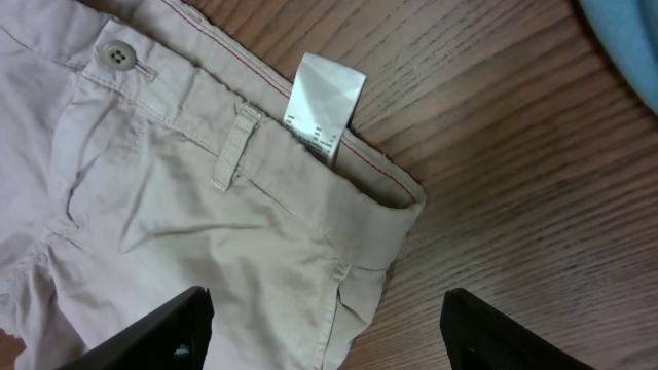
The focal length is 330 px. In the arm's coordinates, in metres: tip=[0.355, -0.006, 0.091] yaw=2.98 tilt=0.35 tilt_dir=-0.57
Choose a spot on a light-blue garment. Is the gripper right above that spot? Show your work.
Light-blue garment: pixel (622, 19)
Spot straight below the gripper: (375, 213)
Gap right in the image ≈ 0.084 m
Gap up in the image ≈ 0.084 m
Image right, in the arm's axes = (cos(yaw), sin(yaw)) = (cos(2.98), sin(2.98)) = (-0.987, 0.161)
Image up, in the arm's axes = (-sin(yaw), cos(yaw)) = (-0.161, -0.987)
Move = gap right × image right + gap up × image up = 0.084 × (-0.987, 0.161) + 0.084 × (-0.161, -0.987) = (-0.096, -0.069) m
Target = tip + move = (0.355, -0.006) + (-0.096, -0.069) = (0.259, -0.075) m
Distance to move = √((-0.096)² + (-0.069)²) = 0.118 m
Lined up (within 0.02 m)? 0.118 ≥ 0.02, so no
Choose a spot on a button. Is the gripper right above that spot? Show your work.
Button: pixel (117, 51)
Spot straight below the gripper: (375, 213)
Gap right in the image ≈ -0.153 m
Gap up in the image ≈ 0.077 m
Image right, in the arm's axes = (cos(yaw), sin(yaw)) = (cos(2.98), sin(2.98)) = (-0.987, 0.161)
Image up, in the arm's axes = (-sin(yaw), cos(yaw)) = (-0.161, -0.987)
Move = gap right × image right + gap up × image up = -0.153 × (-0.987, 0.161) + 0.077 × (-0.161, -0.987) = (0.139, -0.101) m
Target = tip + move = (0.355, -0.006) + (0.139, -0.101) = (0.494, -0.107) m
Distance to move = √(0.139² + (-0.101)²) = 0.172 m
Lined up (within 0.02 m)? 0.172 ≥ 0.02, so no
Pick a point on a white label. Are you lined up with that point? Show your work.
White label: pixel (327, 86)
Spot straight below the gripper: (375, 213)
Gap right in the image ≈ -0.034 m
Gap up in the image ≈ 0.058 m
Image right, in the arm's axes = (cos(yaw), sin(yaw)) = (cos(2.98), sin(2.98)) = (-0.987, 0.161)
Image up, in the arm's axes = (-sin(yaw), cos(yaw)) = (-0.161, -0.987)
Move = gap right × image right + gap up × image up = -0.034 × (-0.987, 0.161) + 0.058 × (-0.161, -0.987) = (0.024, -0.063) m
Target = tip + move = (0.355, -0.006) + (0.024, -0.063) = (0.379, -0.069) m
Distance to move = √(0.024² + (-0.063)²) = 0.067 m
Lined up (within 0.02 m)? 0.067 ≥ 0.02, so no
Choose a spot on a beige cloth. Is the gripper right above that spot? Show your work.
Beige cloth: pixel (168, 195)
Spot straight below the gripper: (375, 213)
Gap right in the image ≈ -0.132 m
Gap up in the image ≈ -0.008 m (measured parallel to the ground, though from here the point appears above the landing spot)
Image right, in the arm's axes = (cos(yaw), sin(yaw)) = (cos(2.98), sin(2.98)) = (-0.987, 0.161)
Image up, in the arm's axes = (-sin(yaw), cos(yaw)) = (-0.161, -0.987)
Move = gap right × image right + gap up × image up = -0.132 × (-0.987, 0.161) + (-0.008) × (-0.161, -0.987) = (0.132, -0.013) m
Target = tip + move = (0.355, -0.006) + (0.132, -0.013) = (0.487, -0.019) m
Distance to move = √(0.132² + (-0.013)²) = 0.133 m
Lined up (within 0.02 m)? 0.133 ≥ 0.02, so no
